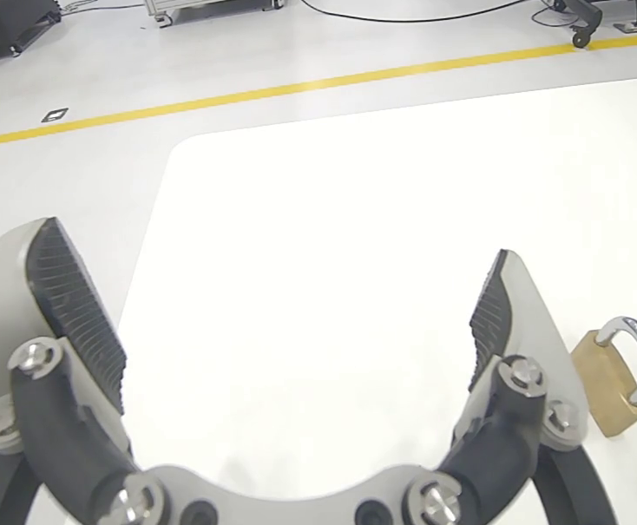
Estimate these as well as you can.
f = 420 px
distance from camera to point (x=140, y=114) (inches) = 75.6
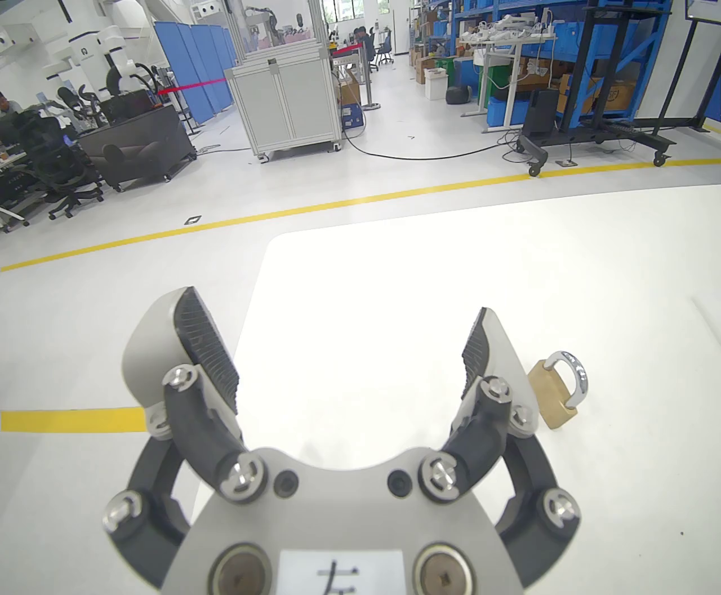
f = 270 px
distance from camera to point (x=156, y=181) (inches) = 117.9
